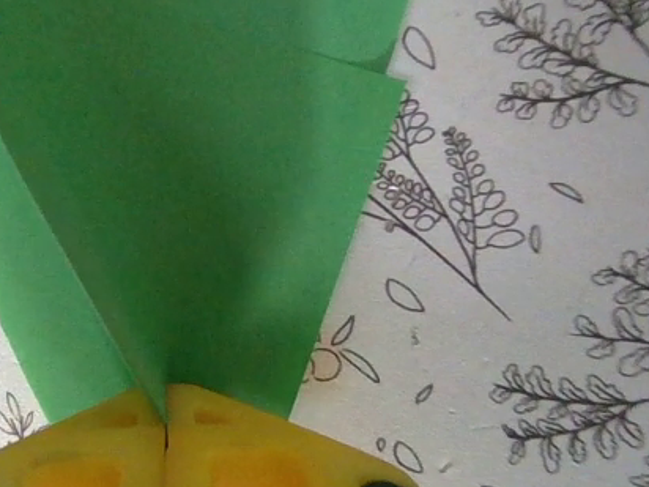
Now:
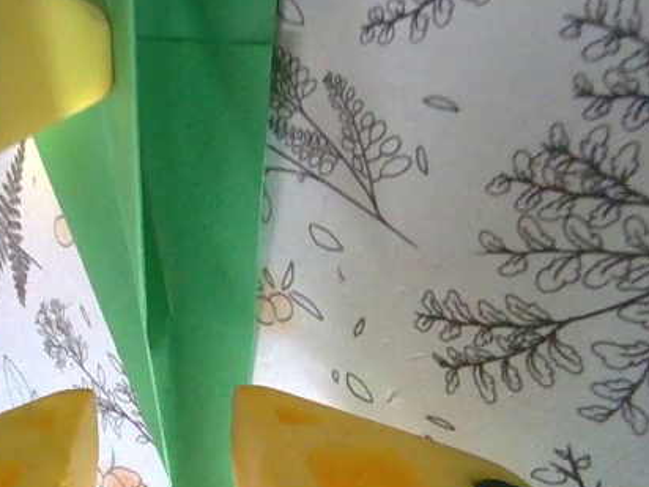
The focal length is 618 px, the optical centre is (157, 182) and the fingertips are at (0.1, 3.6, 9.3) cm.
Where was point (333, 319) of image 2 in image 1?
[392, 382]
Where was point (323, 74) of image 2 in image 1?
[445, 127]
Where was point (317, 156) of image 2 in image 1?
[416, 209]
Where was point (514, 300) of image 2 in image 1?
[595, 380]
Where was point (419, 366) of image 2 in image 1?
[485, 436]
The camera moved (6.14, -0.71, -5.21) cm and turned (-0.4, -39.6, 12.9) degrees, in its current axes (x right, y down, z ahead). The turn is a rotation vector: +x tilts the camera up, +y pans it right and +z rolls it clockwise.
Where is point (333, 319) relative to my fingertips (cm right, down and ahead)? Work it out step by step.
Match in image 1: (392, 382)
Lens distortion: small
With the camera's turn undone = (392, 382) rotated by (0.4, 39.6, -12.9) degrees = (1350, 373)
Parallax in x = 1350 - 333 = 1017 px
Pixels from centre = 1350 - 157 = 1193 px
Depth = (focal length · move right - pixels from centre · move ahead) / parallax = (618 · 6.14 - 1193 · (-5.21)) / 1017 = (3794.52 - (-6215.53)) / 1017 = 10010.05 / 1017 = 9.8 cm
Right of the camera = (x - centre x) · depth / focal length = (333 - 157) · 9.8 / 618 = 2.8 cm
Down from the camera = (y - centre y) · depth / focal length = (319 - 182) · 9.8 / 618 = 2.2 cm
Offset = (right, down, depth) - fingertips = (2.8, 2.2, 9.8) - (0.1, 3.6, 9.3) = (2.7, -1.4, 0.5) cm
Is that point where the fingertips would close? maybe
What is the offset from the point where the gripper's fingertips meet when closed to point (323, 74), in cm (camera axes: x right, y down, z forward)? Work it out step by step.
Match in image 1: (445, 127)
Lens distortion: small
With the camera's turn undone = (445, 127) rotated by (0.4, 39.6, -12.9) degrees = (1387, -154)
Parallax in x = 1387 - 323 = 1064 px
Pixels from centre = 1387 - 157 = 1230 px
Depth = (focal length · move right - pixels from centre · move ahead) / parallax = (618 · 6.14 - 1230 · (-5.21)) / 1064 = (3794.52 - (-6408.3)) / 1064 = 10202.82 / 1064 = 9.6 cm
Right of the camera = (x - centre x) · depth / focal length = (323 - 157) · 9.6 / 618 = 2.6 cm
Down from the camera = (y - centre y) · depth / focal length = (74 - 182) · 9.6 / 618 = -1.7 cm
Offset = (right, down, depth) - fingertips = (2.6, -1.7, 9.6) - (0.1, 3.6, 9.3) = (2.5, -5.3, 0.3) cm
Is that point where the fingertips would close? no
